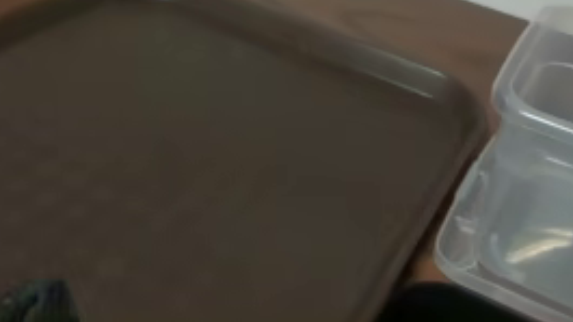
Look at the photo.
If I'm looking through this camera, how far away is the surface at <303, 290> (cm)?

Roughly 32.2 cm from the viewpoint.

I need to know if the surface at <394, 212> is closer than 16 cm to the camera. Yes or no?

no

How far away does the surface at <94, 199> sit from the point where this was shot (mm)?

It's roughly 359 mm from the lens.

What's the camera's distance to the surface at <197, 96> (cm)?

Somewhere near 43.7 cm.

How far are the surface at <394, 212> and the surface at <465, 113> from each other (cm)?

Roughly 11.2 cm in a straight line.

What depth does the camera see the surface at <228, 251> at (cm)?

It's 33.9 cm away.

